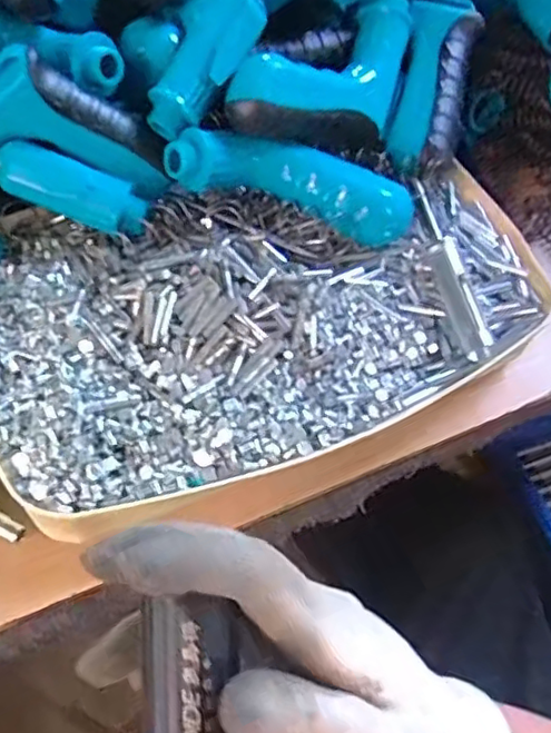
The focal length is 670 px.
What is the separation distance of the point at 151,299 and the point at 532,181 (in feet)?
1.020

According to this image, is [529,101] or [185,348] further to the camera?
[529,101]

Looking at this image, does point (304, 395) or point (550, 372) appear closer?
point (304, 395)

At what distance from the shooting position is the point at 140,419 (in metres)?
0.338

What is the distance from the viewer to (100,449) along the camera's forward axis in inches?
12.96

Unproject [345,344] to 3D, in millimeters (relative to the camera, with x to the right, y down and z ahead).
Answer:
(38, -11, 381)

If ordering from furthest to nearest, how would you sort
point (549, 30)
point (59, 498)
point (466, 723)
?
point (549, 30) > point (59, 498) > point (466, 723)

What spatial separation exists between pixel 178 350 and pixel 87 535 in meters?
0.106

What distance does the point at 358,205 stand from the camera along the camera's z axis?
40.9cm

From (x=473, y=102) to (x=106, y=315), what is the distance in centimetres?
30.8

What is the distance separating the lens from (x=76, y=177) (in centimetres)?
39.1

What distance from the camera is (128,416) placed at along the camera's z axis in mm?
338

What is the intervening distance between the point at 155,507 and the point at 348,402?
4.58 inches

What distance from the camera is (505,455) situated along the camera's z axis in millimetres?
607

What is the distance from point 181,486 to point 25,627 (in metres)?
0.115

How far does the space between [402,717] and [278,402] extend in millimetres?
172

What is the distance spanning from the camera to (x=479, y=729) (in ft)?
0.789

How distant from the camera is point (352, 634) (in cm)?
22.9

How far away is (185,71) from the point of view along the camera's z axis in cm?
39.2

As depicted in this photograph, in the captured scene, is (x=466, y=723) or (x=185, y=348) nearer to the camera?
(x=466, y=723)

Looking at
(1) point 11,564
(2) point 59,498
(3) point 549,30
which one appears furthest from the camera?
(3) point 549,30

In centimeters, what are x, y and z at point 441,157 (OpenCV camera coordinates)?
(10.2, -12.8, 44.1)

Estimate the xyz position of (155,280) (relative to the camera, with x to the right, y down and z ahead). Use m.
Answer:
(-0.066, -0.046, 0.367)
